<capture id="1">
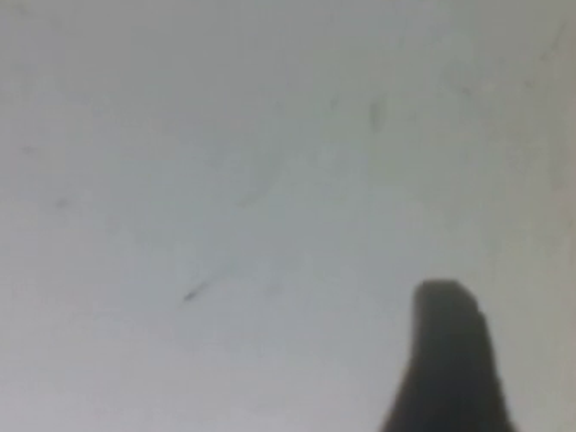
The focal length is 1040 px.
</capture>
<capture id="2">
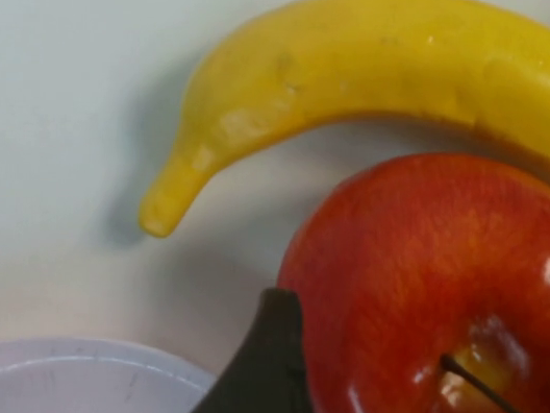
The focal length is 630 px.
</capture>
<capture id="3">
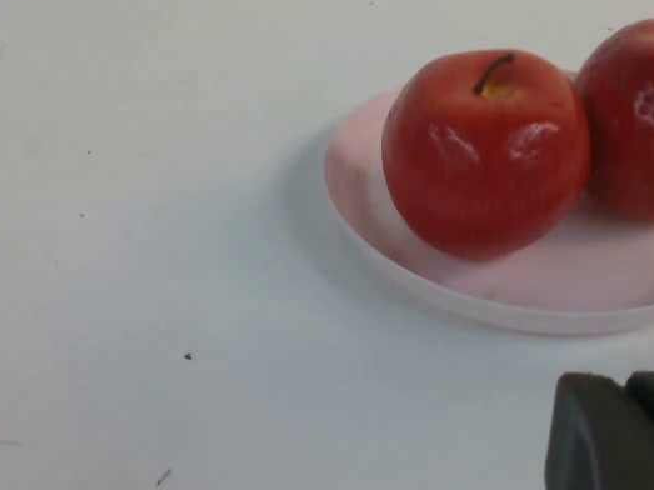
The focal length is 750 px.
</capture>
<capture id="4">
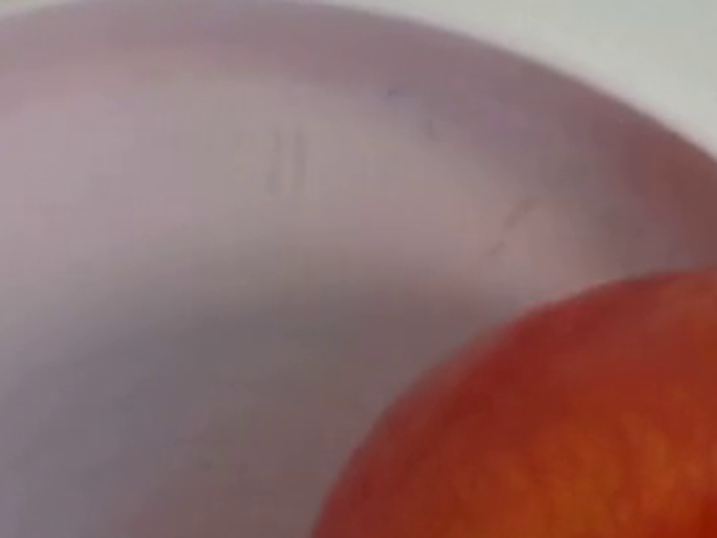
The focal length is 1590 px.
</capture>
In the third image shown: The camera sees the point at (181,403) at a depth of 26.6 cm.
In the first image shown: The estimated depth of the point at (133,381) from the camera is 20.3 cm.
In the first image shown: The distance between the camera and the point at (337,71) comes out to 18.8 cm.
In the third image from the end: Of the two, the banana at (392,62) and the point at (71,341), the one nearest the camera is the banana at (392,62).
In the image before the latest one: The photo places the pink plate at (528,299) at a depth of 29.7 cm.
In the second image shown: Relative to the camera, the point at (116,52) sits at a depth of 19.7 cm.
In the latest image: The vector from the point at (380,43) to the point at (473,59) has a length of 1.1 cm.
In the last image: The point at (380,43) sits 18.7 cm from the camera.
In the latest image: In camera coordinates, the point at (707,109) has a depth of 19.1 cm.
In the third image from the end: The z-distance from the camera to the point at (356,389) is 12.3 cm.
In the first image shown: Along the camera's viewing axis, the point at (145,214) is 19.5 cm out.
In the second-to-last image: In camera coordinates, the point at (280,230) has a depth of 33.6 cm.
